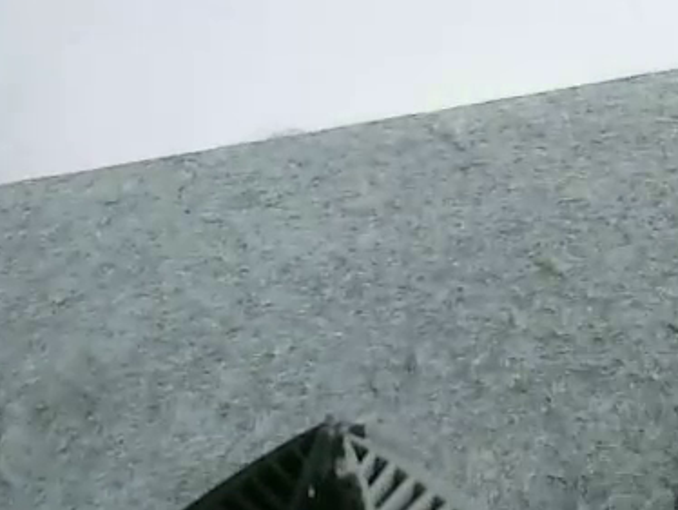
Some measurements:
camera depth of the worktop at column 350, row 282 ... 34 cm.
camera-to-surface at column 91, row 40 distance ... 43 cm.
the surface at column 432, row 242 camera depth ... 36 cm.
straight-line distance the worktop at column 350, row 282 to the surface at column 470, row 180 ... 10 cm.
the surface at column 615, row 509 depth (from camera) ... 23 cm.
